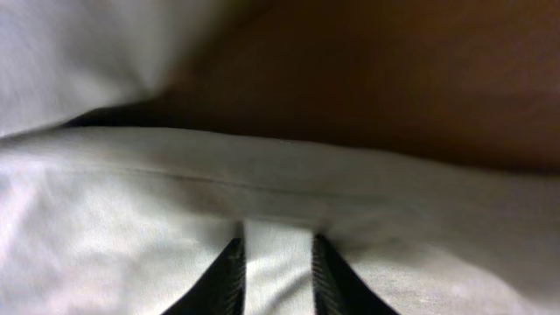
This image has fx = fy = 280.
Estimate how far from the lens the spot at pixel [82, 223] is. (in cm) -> Approximately 11.3 centimetres.
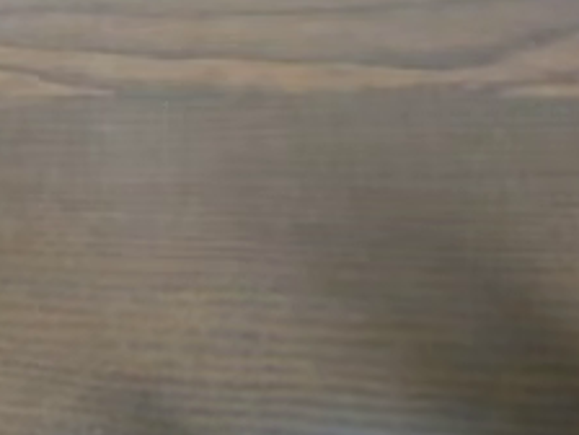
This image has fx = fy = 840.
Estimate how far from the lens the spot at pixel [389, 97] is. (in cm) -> Approximately 31.4 centimetres.
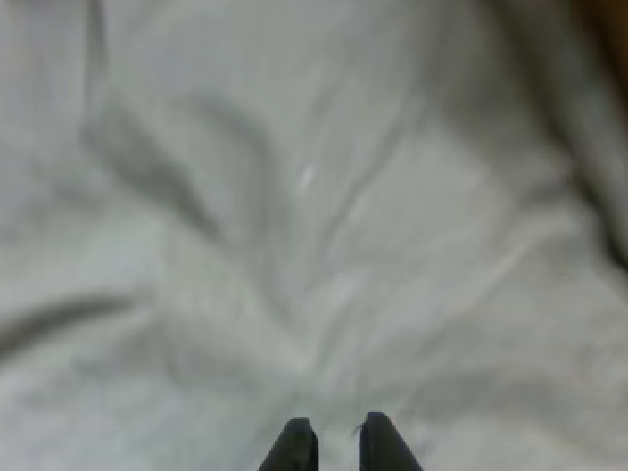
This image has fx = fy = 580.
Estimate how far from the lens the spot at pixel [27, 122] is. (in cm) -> Approximately 20.0 centimetres.
